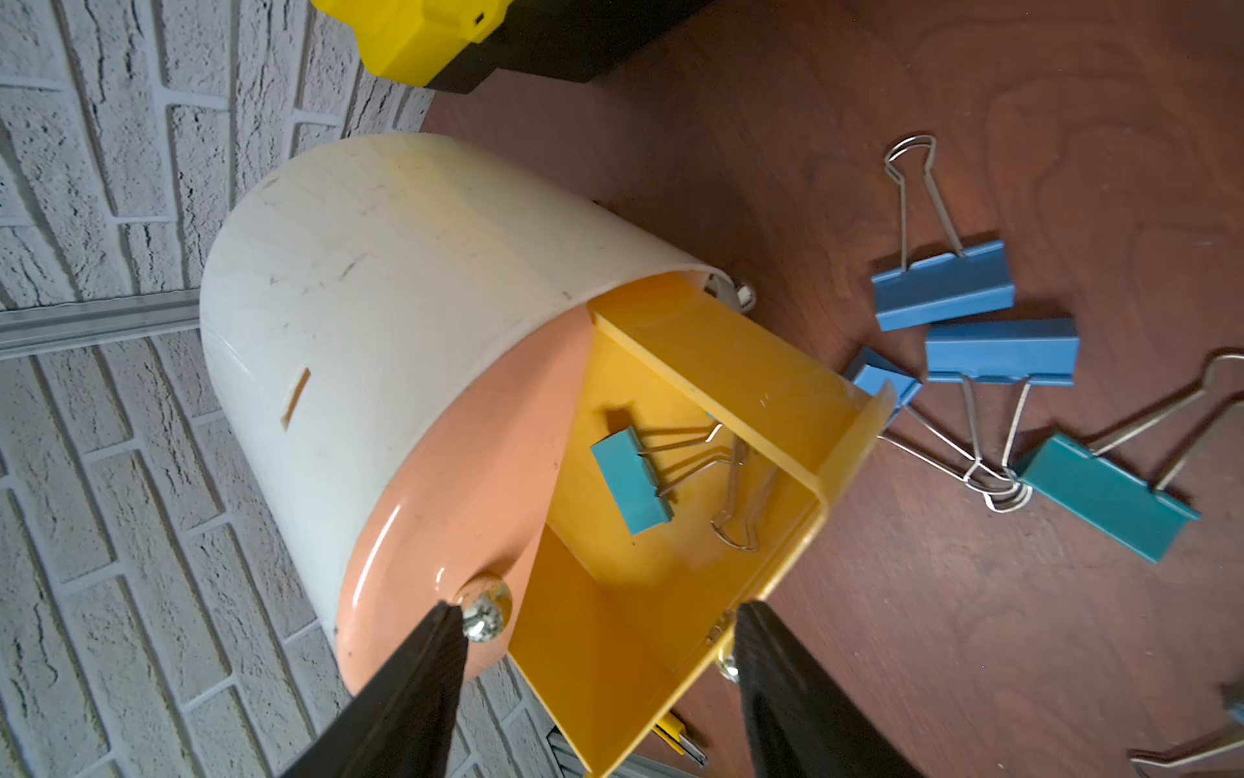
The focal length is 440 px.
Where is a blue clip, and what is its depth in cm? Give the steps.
Location: (952, 284)
Opposite edges: (913, 136), (949, 318)
Apparent size = √((949 − 913)² + (318 − 136)²) = 186 px
Actual size ≈ 8.3 cm
Distance = focal length × actual size / apparent size = 440 × 8.3 / 186 = 19.6 cm
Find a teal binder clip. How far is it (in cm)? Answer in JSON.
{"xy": [1108, 495], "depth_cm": 18.9}
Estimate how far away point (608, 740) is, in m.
0.229
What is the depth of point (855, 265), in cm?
23.7
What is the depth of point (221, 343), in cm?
18.2
